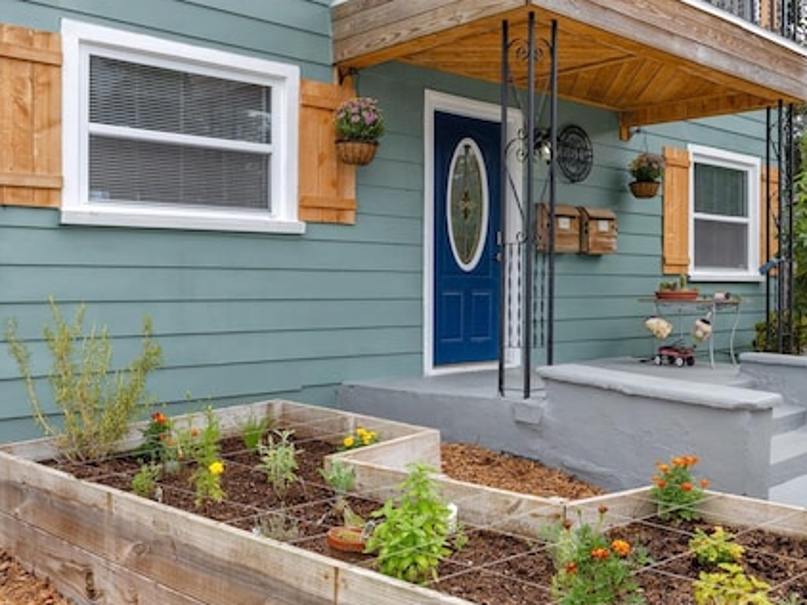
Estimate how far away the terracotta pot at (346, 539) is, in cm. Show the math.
Opposite edges: (326, 539), (366, 539)
Real size ~ 11.5 cm
Size in pixels = 366 - 326 = 40 px
Focal length ~ 830 px
Distance from the camera = focal length * real size / size in pixels = 830 * 11.5 / 40 = 238.6 cm
